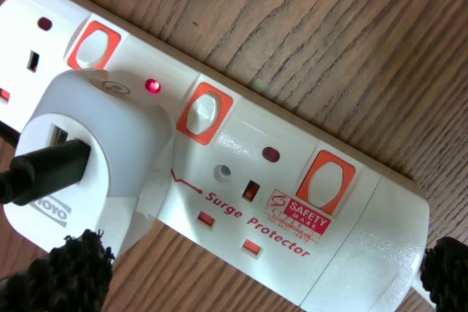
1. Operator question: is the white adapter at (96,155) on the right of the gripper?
no
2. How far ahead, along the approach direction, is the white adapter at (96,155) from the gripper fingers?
1.7 centimetres
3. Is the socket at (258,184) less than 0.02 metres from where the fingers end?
no
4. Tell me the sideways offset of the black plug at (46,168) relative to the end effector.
left by 6.2 centimetres
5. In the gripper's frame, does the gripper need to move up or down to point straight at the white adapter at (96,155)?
up
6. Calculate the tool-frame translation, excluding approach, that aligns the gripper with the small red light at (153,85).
left by 4.8 centimetres and up by 3.4 centimetres
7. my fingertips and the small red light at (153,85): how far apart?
8.0 centimetres
